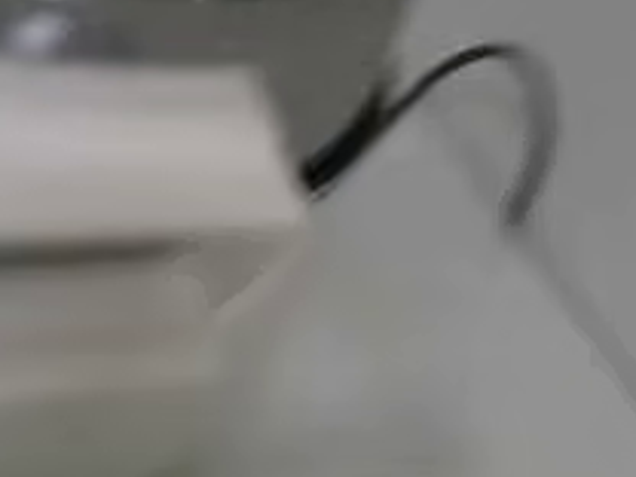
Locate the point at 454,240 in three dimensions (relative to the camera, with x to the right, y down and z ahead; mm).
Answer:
(63, 1, 458)

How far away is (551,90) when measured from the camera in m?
0.53

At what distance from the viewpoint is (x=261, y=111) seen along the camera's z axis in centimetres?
28.5

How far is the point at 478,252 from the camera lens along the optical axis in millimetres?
457

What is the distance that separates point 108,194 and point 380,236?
0.660ft

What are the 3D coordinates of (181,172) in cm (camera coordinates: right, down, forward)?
(-3.2, -1.6, 27.0)

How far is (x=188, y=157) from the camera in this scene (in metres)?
0.27

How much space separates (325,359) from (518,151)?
0.17 meters

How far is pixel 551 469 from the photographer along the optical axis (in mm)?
394

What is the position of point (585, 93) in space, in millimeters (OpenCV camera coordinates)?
(143, -79, 527)

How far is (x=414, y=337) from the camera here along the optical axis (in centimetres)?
41.9

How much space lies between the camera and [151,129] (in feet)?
0.89

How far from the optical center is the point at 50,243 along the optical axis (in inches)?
10.36

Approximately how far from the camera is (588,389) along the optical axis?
0.42m
